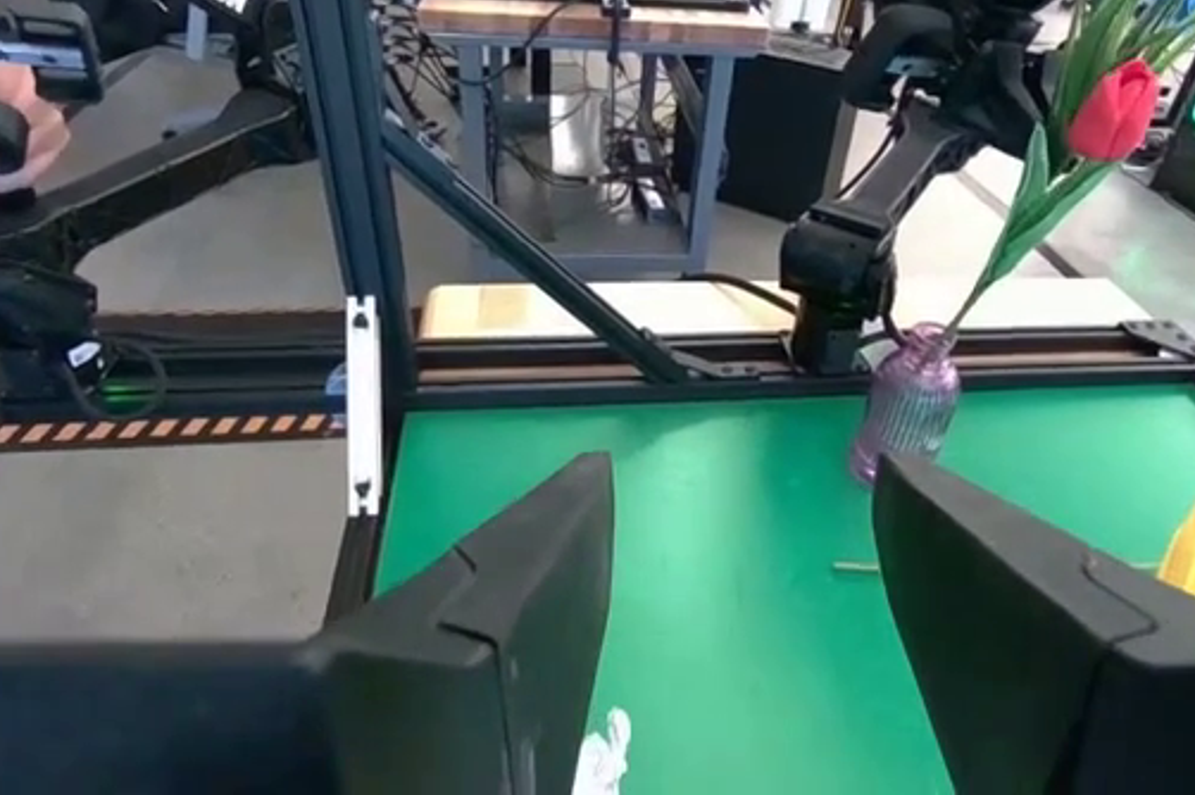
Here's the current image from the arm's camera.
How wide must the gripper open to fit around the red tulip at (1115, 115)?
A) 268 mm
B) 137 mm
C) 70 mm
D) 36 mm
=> D
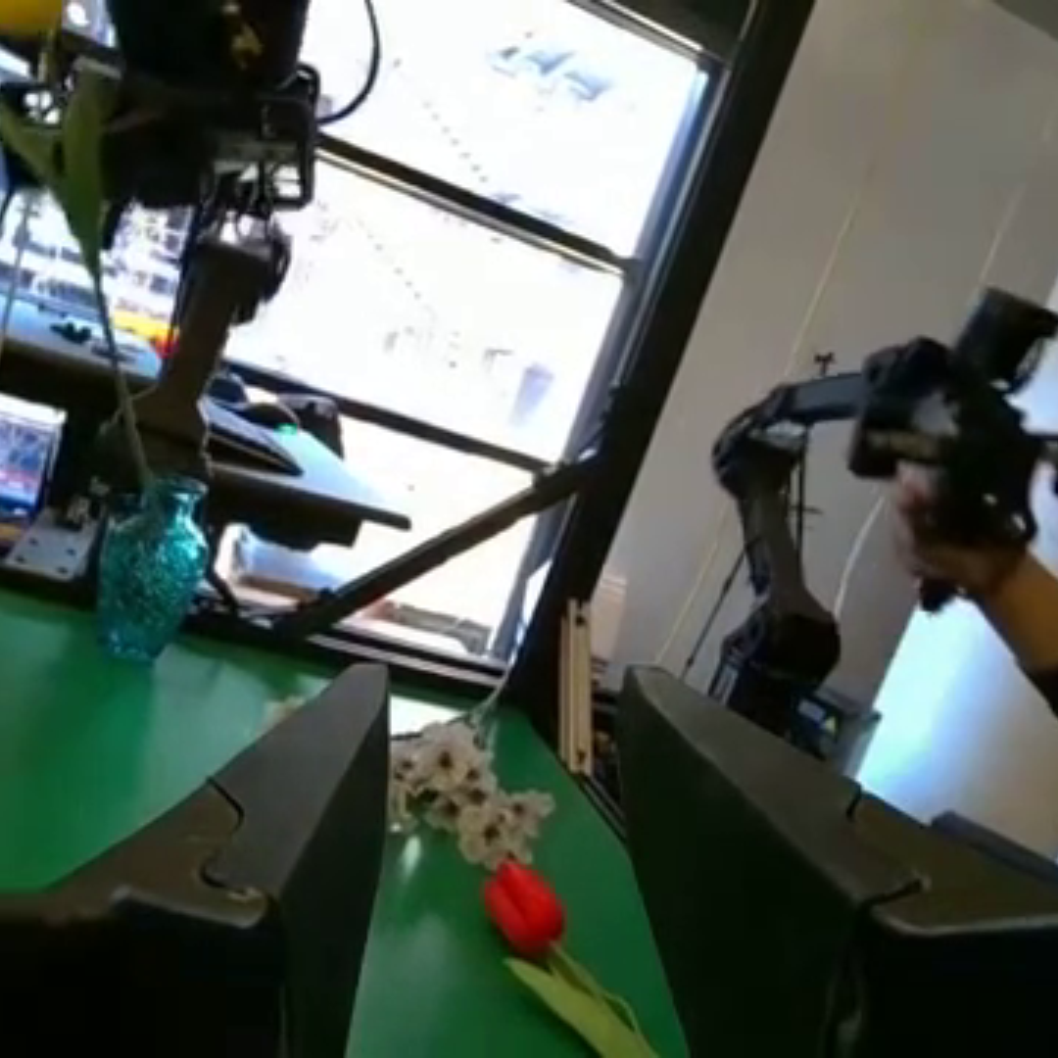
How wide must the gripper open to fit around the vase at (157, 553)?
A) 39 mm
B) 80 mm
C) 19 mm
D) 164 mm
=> B
